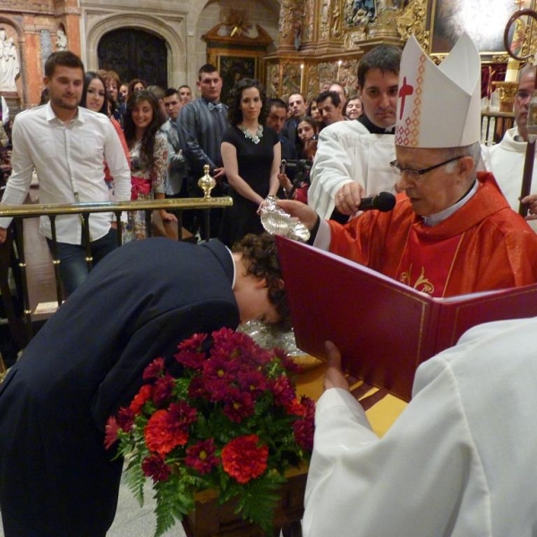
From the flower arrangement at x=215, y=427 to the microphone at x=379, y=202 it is 0.8 m.
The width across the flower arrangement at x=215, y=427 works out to 0.4 m.
